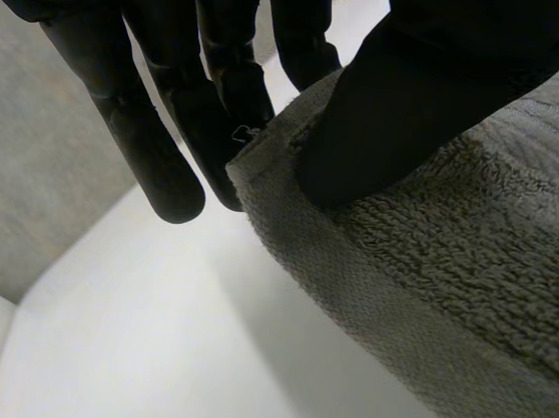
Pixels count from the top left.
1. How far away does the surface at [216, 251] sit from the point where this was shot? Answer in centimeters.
27.4 cm
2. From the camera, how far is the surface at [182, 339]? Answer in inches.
9.0 in
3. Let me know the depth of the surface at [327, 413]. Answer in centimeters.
14.1 cm
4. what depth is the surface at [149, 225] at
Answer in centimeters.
40.2 cm
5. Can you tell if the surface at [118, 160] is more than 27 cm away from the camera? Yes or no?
Yes
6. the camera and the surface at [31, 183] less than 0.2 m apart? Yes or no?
No
